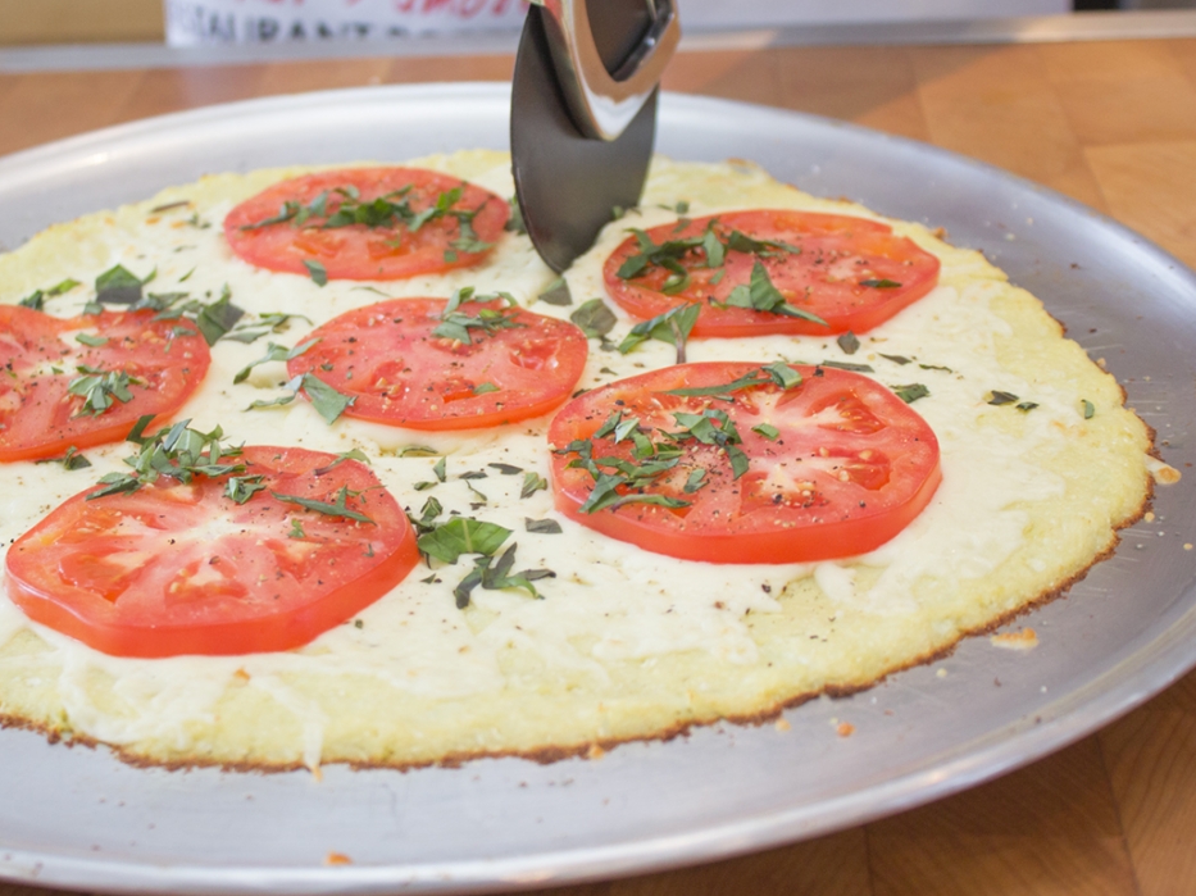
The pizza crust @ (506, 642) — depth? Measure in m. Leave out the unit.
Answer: 0.447
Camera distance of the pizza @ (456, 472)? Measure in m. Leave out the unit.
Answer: 0.500
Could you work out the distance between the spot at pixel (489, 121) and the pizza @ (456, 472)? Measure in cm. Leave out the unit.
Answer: 21.8
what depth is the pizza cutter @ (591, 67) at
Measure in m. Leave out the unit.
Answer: 0.554
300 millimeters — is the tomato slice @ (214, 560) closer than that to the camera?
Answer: No
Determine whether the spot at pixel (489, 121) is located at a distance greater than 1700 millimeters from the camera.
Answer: No
